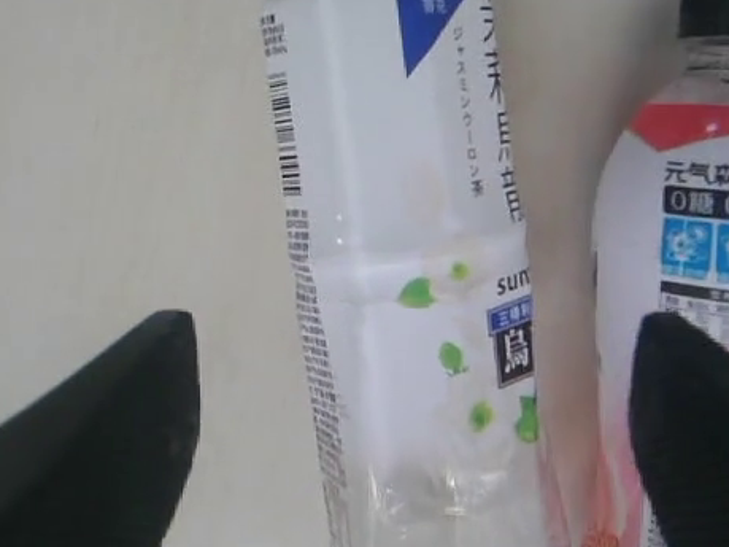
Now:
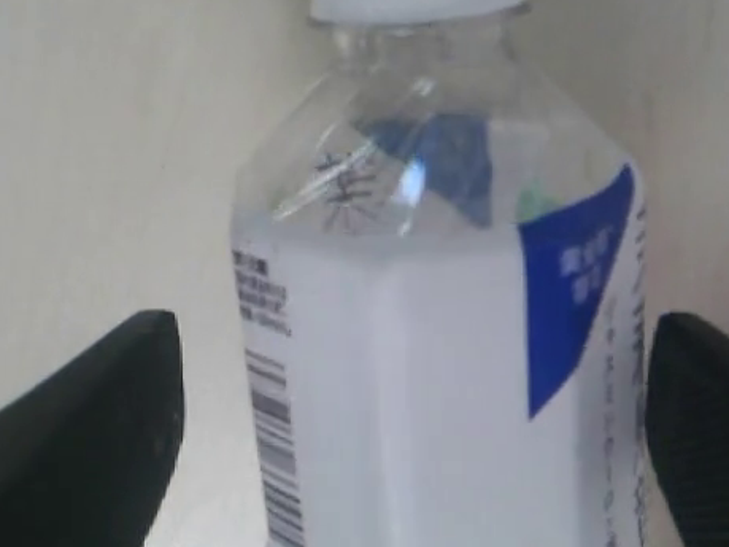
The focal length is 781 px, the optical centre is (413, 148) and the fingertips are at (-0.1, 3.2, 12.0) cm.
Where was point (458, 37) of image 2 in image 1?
out of view
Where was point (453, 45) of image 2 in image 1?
out of view
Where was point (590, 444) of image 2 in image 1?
[446, 102]
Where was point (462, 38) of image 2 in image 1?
out of view
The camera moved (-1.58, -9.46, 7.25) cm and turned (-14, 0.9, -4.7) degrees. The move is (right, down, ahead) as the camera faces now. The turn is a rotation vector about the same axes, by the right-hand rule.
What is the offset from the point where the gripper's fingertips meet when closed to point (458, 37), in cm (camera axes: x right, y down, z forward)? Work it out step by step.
Match in image 1: out of view, so can't triangulate
Estimated depth ≈ 10.9 cm
Right of the camera = (x − centre x) × depth ÷ focal length = (458 − 413) × 10.9 ÷ 781 = 0.6 cm
Down from the camera = (y − centre y) × depth ÷ focal length = (37 − 148) × 10.9 ÷ 781 = -1.5 cm
From the fingertips = (right, down, depth) − fingertips = (0.6, -1.5, 10.9) − (-0.1, 3.2, 12.0) = (0.7, -4.7, -1.1) cm
Between the fingers? no
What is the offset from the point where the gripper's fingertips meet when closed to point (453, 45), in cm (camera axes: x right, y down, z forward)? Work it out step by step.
Match in image 1: out of view, so can't triangulate
Estimated depth ≈ 10.9 cm
Right of the camera = (x − centre x) × depth ÷ focal length = (453 − 413) × 10.9 ÷ 781 = 0.6 cm
Down from the camera = (y − centre y) × depth ÷ focal length = (45 − 148) × 10.9 ÷ 781 = -1.4 cm
From the fingertips = (right, down, depth) − fingertips = (0.6, -1.4, 10.9) − (-0.1, 3.2, 12.0) = (0.7, -4.6, -1.1) cm
Between the fingers? no
